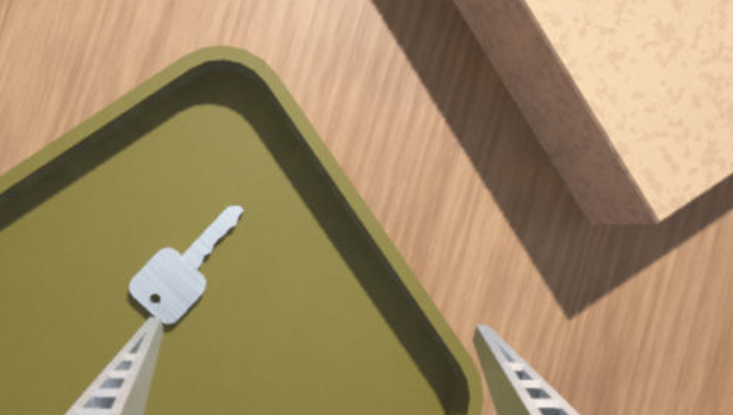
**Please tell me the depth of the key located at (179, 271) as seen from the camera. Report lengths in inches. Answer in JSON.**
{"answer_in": 6.9}

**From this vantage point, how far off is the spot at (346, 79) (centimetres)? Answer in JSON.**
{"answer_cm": 19.9}

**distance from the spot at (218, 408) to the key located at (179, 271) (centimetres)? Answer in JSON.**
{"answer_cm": 5.0}

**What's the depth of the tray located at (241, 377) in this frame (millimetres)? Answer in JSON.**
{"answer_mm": 183}

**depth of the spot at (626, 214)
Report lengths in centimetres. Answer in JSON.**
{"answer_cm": 19.7}

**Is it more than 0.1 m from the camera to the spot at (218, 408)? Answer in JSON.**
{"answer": true}

